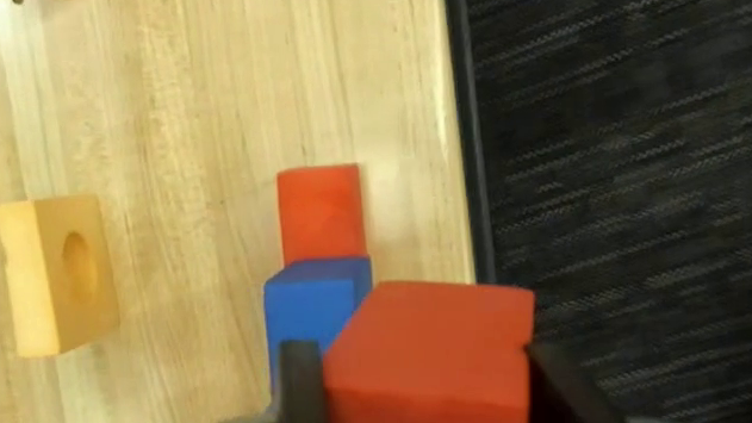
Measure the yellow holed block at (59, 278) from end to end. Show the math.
Actual size ≈ 7.3 cm
Edge pixels: (46, 199), (71, 350)
Size in pixels = √((71 − 46)² + (350 − 199)²) = 153 px
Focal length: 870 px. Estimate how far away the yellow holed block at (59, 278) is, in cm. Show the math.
Distance from the camera = focal length × actual size ÷ size in pixels = 870 × 7.3 ÷ 153 = 41.5 cm
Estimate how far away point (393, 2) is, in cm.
43.0
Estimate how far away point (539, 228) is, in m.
1.404
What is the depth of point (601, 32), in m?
1.324
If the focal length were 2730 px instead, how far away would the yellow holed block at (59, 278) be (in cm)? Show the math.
Distance from the camera = focal length × actual size ÷ size in pixels = 2730 × 7.3 ÷ 153 = 130.3 cm
